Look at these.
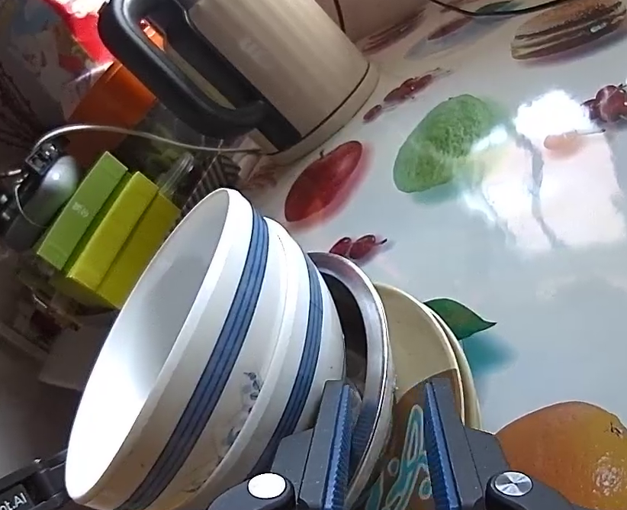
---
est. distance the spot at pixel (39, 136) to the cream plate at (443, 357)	913 mm.
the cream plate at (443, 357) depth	151 mm.
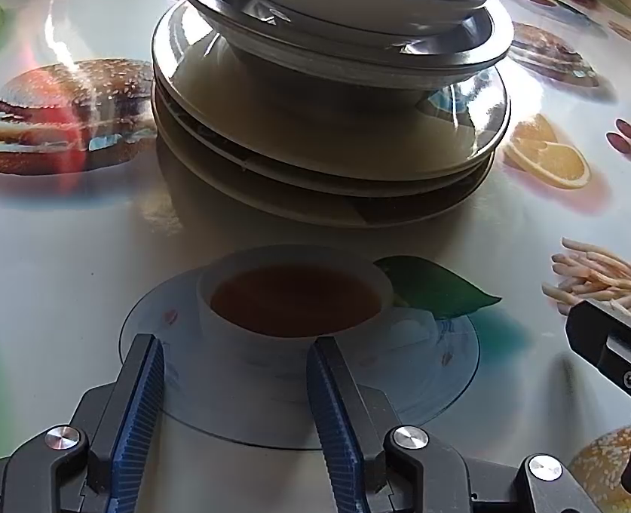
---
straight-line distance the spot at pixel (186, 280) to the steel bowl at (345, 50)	85 mm.
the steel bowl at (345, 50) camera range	122 mm.
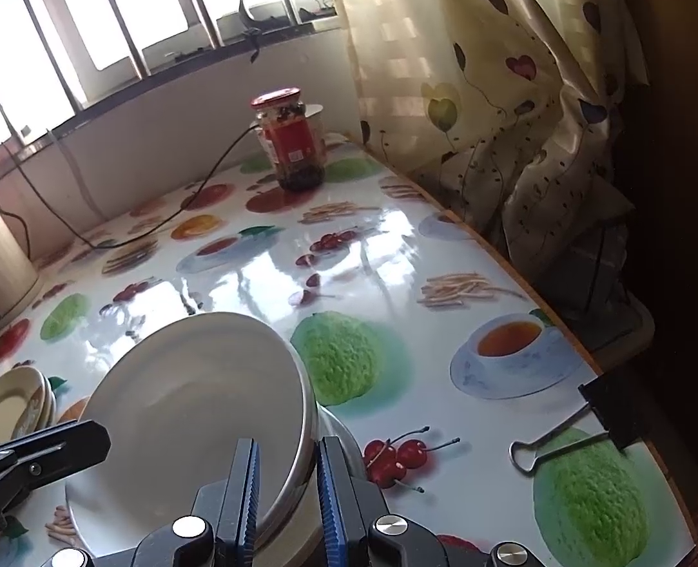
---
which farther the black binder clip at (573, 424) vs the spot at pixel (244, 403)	The black binder clip at (573, 424).
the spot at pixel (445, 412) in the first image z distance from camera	100 mm.
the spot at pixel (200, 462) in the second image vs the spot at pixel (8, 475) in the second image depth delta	53 mm.
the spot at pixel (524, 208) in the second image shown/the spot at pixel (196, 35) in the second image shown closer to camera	The spot at pixel (196, 35) in the second image shown.
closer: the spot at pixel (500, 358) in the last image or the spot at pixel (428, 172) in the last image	The spot at pixel (500, 358) in the last image.
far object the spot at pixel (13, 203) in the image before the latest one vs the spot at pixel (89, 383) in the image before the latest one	The spot at pixel (13, 203) in the image before the latest one.
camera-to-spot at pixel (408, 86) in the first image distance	384 mm.
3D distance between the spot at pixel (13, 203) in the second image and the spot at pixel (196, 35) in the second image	96 mm.
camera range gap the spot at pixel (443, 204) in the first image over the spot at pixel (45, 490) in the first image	119 mm.
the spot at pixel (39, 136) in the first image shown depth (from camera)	793 mm.
